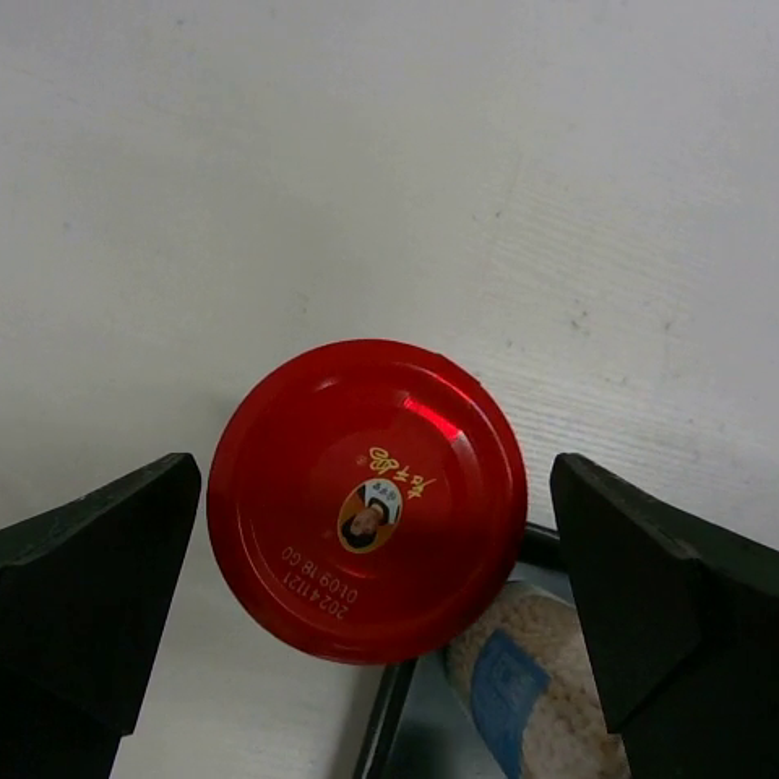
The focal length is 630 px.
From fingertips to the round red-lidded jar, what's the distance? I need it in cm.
2.2
